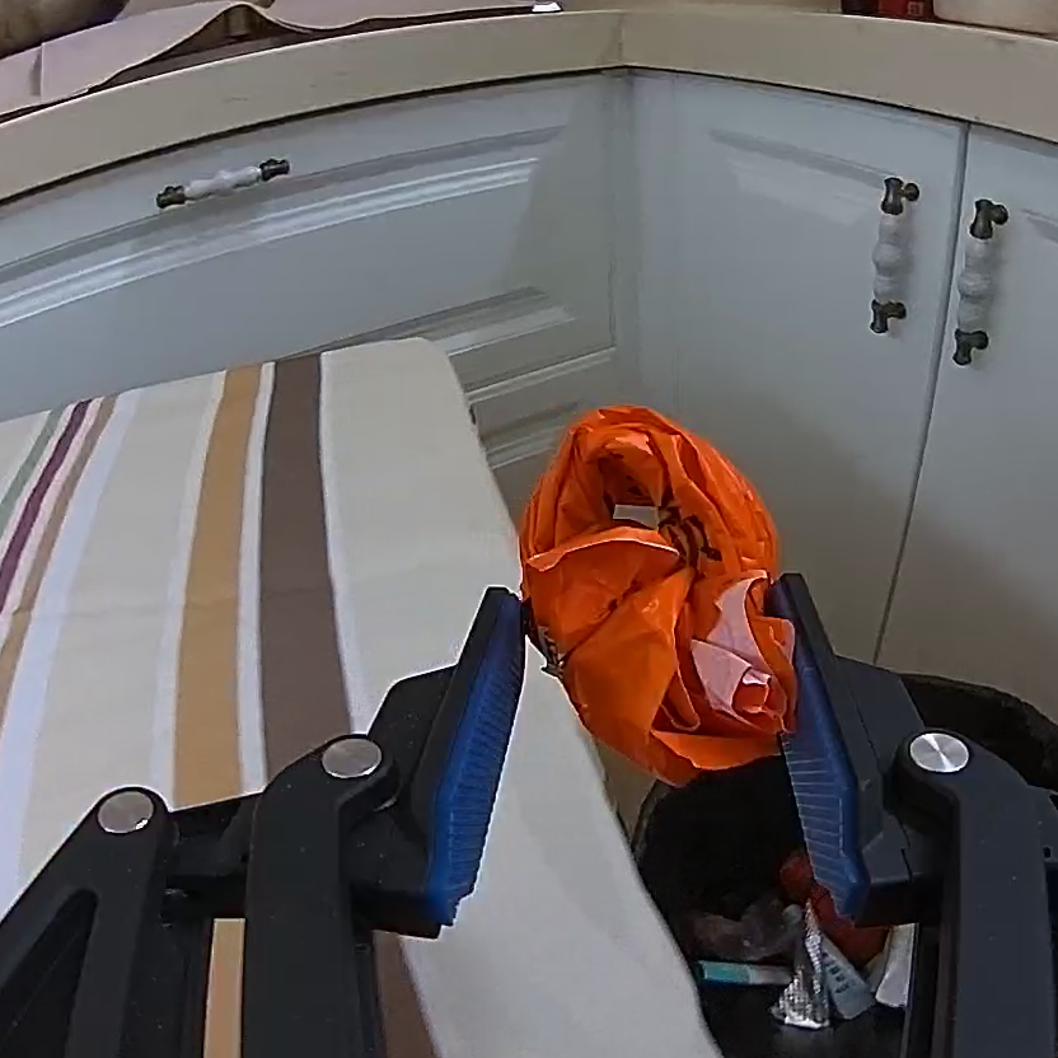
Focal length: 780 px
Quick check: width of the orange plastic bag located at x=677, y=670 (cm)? 3.7 centimeters.
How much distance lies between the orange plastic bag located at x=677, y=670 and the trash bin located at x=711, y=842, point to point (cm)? 37.6 centimeters.
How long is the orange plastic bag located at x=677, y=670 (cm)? 5.6 centimeters.
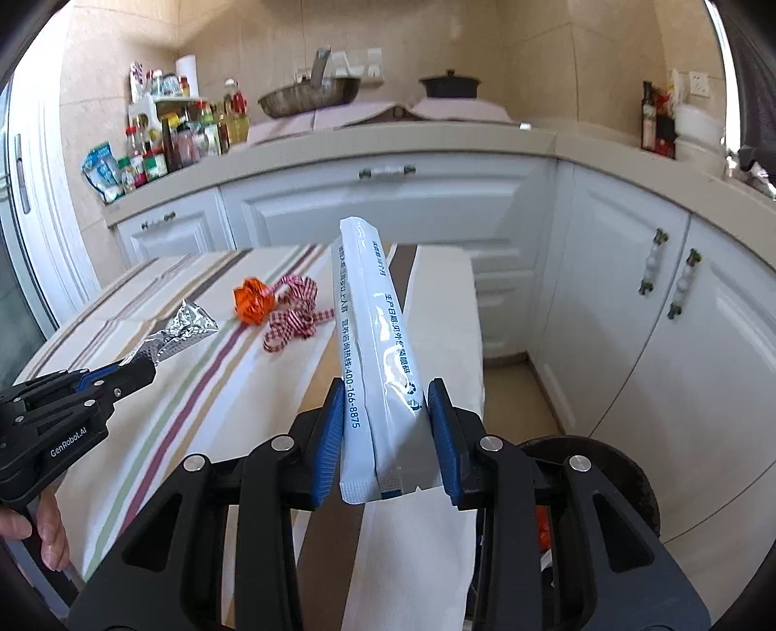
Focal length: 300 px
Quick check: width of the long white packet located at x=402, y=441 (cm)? 2.2 centimeters.
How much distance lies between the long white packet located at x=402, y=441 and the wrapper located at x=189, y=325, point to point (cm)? 16.5 centimeters.
